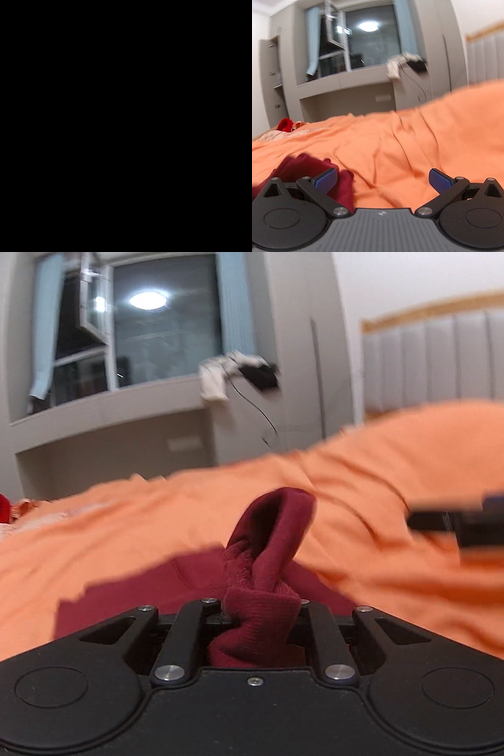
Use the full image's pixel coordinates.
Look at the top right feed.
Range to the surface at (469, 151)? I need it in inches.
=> 11.0 inches
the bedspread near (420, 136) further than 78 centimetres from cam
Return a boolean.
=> false
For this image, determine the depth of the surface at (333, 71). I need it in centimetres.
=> 244.0 centimetres
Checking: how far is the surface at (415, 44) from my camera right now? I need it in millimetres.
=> 1922 millimetres
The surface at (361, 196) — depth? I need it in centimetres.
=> 25.6 centimetres
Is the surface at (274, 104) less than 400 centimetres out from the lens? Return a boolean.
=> true
